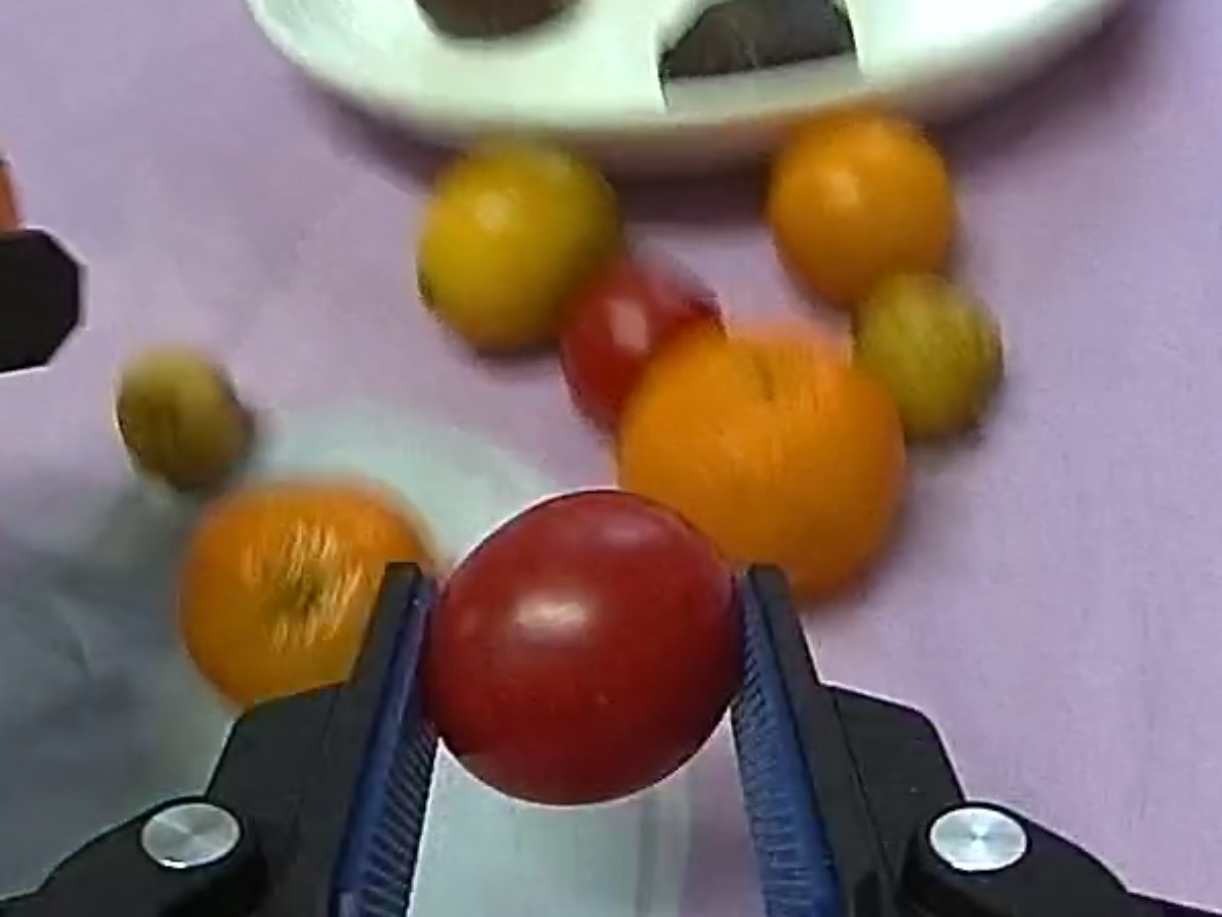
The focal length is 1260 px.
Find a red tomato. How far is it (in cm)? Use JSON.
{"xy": [579, 646], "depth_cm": 10.6}
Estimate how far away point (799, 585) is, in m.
0.19
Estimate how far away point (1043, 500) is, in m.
0.20
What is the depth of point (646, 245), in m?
0.27
